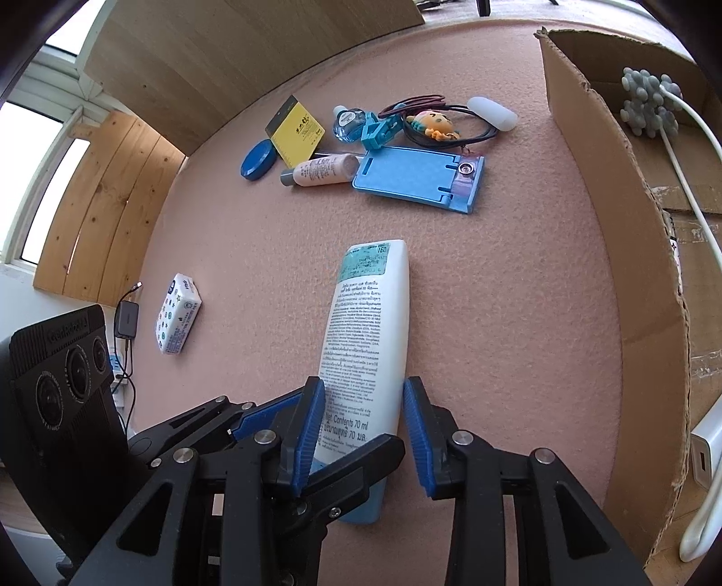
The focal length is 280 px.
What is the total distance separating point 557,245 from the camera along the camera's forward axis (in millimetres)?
109

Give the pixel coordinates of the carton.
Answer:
(632,289)

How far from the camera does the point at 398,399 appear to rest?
0.384 feet

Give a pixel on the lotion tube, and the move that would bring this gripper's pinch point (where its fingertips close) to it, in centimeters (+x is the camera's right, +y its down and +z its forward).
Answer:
[370, 325], offset (0.3, -3.1, -0.7)

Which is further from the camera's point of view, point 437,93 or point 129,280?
point 129,280

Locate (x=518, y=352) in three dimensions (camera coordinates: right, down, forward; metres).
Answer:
(0.071, 0.018, 0.111)

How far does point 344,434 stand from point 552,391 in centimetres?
9.6

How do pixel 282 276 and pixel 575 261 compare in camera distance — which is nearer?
pixel 575 261

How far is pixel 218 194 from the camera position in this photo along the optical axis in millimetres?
300

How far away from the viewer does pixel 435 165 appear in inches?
5.62

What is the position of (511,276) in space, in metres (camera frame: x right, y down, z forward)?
(0.071, -0.018, 0.119)

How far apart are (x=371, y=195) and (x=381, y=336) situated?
10.1 centimetres

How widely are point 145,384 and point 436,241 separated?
45.3cm

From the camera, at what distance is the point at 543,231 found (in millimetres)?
114

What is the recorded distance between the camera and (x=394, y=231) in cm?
15.7

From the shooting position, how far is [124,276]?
16.26 inches

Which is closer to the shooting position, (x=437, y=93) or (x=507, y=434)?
(x=507, y=434)

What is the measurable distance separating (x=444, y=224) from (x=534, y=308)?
66mm

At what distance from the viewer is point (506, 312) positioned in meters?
0.12
